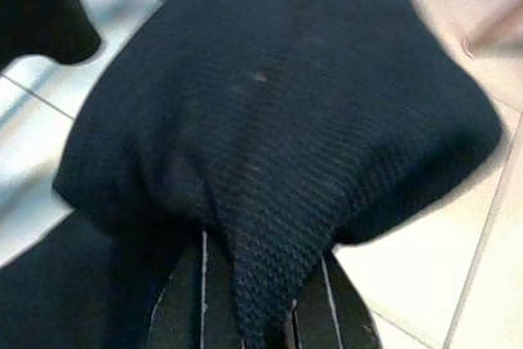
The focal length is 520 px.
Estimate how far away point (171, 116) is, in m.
0.095
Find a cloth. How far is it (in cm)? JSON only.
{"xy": [284, 113], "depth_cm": 8.1}
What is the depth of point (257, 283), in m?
0.072
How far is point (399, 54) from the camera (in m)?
0.091
